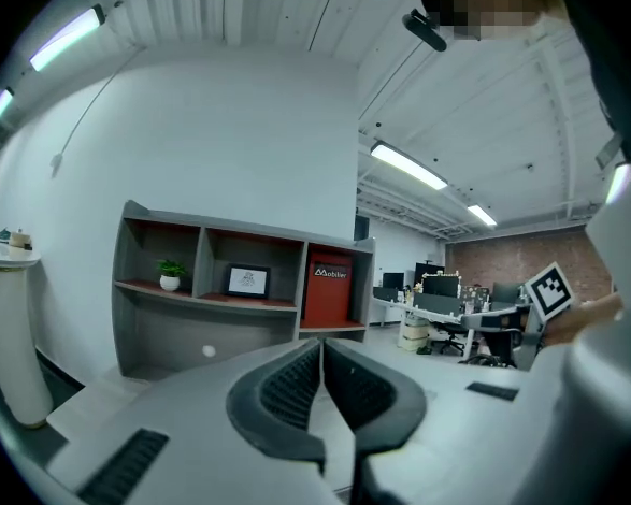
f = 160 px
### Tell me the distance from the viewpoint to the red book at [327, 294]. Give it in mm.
596 mm.

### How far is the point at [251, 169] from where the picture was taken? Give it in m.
0.607 m.

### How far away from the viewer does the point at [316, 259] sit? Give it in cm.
60.0 cm.

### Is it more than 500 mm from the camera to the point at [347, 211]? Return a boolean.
True

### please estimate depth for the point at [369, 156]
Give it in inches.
82.4 in.

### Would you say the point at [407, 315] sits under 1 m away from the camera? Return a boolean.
False

